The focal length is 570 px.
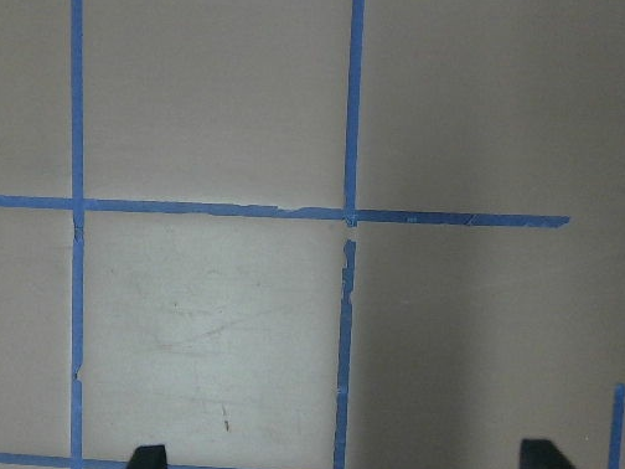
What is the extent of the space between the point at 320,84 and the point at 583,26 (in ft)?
0.725

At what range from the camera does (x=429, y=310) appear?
0.503 m

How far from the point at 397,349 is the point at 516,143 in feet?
0.665

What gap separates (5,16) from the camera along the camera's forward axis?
0.490m

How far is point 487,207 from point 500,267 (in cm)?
5.2

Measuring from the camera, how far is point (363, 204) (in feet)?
1.631

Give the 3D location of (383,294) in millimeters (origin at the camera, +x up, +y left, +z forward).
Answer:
(-53, -62, 502)

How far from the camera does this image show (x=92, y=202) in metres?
0.501

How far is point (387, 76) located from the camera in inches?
19.25

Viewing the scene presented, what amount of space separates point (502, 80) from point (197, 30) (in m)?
0.260

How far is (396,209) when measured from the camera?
0.497 metres

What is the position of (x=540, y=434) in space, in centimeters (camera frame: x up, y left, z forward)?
(-17.7, -20.0, 50.9)

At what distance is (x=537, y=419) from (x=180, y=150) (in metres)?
0.391

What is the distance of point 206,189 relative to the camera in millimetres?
498

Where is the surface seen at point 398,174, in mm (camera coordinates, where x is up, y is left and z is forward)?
(51, -73, 495)

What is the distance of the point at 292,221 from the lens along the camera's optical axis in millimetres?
499

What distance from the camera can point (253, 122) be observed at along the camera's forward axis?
0.493 metres

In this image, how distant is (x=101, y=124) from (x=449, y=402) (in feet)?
1.279
